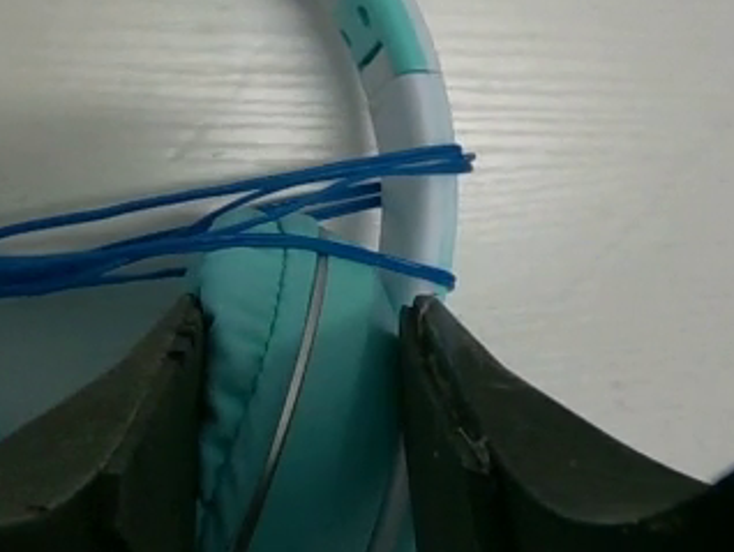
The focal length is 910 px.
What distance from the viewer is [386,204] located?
192 mm

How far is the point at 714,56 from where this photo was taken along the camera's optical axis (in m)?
0.23

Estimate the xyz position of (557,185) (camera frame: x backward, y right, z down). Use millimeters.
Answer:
(-219, 45, -22)

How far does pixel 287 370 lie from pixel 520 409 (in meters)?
0.04

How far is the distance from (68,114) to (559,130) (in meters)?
0.11

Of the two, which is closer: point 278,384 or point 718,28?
point 278,384

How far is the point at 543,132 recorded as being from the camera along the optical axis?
216mm

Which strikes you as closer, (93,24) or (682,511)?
(682,511)

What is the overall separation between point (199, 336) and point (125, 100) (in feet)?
0.28

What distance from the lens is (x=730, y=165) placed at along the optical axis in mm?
229

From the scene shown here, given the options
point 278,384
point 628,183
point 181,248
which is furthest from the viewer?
point 628,183

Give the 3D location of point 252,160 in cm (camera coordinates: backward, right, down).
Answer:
(-20.0, -2.6, -2.6)

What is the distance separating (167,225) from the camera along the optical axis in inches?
7.72

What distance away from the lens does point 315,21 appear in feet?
0.66

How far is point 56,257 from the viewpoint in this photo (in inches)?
7.41

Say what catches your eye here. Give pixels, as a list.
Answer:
- thin blue cable (98, 232)

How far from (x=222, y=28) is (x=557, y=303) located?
4.01 inches

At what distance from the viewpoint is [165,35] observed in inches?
7.55
